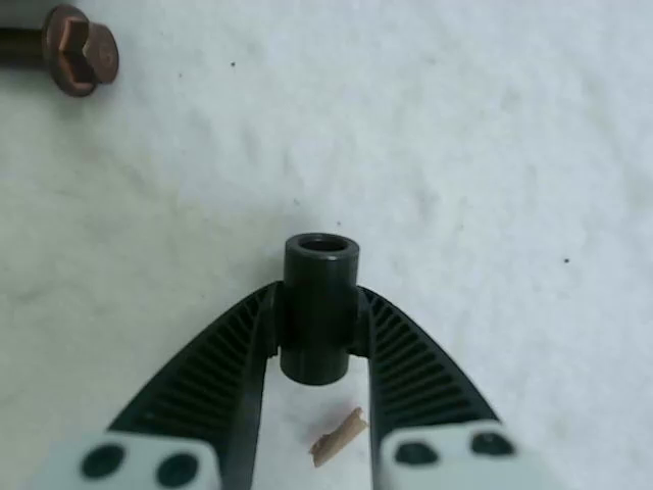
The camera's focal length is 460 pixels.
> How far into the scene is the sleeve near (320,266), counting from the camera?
It's 11.0 cm away.
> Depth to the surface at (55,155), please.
Somewhere near 13.0 cm.
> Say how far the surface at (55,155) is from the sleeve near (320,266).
The distance is about 8.4 cm.
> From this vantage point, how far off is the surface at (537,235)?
Around 13.4 cm.
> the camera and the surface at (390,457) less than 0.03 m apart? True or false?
False
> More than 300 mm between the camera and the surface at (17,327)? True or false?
False
